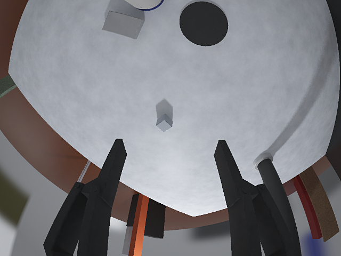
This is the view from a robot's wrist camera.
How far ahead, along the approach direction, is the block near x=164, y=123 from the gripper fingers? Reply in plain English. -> The forward offset of the block near x=164, y=123 from the gripper's fingertips along the approach axis is 0.181 metres.
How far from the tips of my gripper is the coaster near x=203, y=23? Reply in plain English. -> The gap between the jaw tips and the coaster is about 0.249 metres.
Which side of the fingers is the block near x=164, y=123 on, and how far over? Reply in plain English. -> Taken left-right from the claw, the block near x=164, y=123 is located 0.016 metres left.
